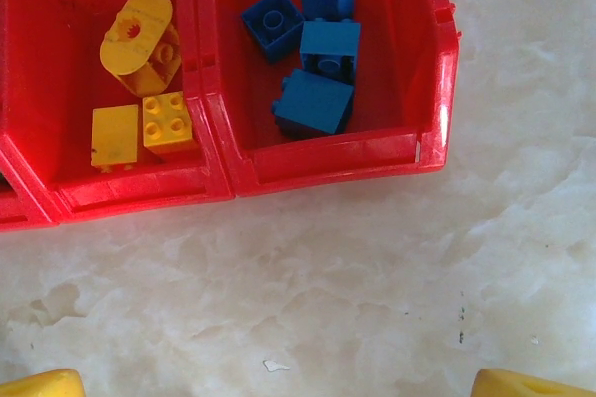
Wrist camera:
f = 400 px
Q1. If a plan requires the yellow brick seen at (168,132) to be right of the gripper in the camera view, is that requirement met?
A1. no

Q2. Suppose the red tray seen at (43,79) and a cup placed at the exact middle of the image trade positions. Which way does the cup travel, right or left?
A2. left

Q3. If the photo were flipped horizontally, which side would the yellow brick seen at (168,132) be on, right or left?
A3. right

Q4. Pulling the red tray seen at (43,79) to centre it in the picture: is the trailing edge its right or left side?
A4. left

